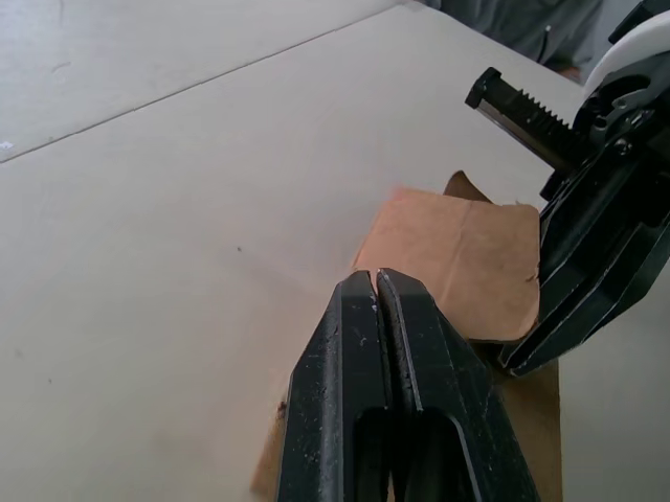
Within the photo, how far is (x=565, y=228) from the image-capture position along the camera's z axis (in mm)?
113

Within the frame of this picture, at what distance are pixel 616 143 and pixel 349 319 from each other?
9.6 cm

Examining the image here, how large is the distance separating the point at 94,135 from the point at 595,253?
232 millimetres

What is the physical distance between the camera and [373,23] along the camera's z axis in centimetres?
44.8

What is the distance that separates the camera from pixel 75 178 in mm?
196

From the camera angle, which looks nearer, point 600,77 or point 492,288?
point 492,288

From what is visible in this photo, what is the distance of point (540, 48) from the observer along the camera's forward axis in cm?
80.7

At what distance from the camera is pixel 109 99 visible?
0.239 metres

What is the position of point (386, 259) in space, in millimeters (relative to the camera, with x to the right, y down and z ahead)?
(15, 3, 120)

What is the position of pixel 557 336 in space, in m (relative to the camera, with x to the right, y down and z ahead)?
(0.055, 0.022, 0.102)

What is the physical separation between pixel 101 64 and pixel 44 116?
0.209 feet

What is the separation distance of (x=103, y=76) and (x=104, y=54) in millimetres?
28

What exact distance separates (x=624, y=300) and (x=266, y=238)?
0.475ft

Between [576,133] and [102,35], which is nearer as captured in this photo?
[576,133]

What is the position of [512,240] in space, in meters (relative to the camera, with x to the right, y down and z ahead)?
(0.046, -0.002, 0.108)

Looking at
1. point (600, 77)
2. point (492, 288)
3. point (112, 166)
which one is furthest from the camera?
point (112, 166)

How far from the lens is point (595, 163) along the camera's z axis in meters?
0.116

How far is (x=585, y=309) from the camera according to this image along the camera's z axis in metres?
0.103

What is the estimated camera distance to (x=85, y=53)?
0.262m

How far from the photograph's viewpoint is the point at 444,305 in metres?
0.100

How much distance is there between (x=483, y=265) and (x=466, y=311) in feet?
0.051

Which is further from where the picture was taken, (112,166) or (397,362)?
(112,166)

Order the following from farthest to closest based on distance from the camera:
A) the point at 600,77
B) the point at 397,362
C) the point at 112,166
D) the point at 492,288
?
the point at 112,166 → the point at 600,77 → the point at 492,288 → the point at 397,362
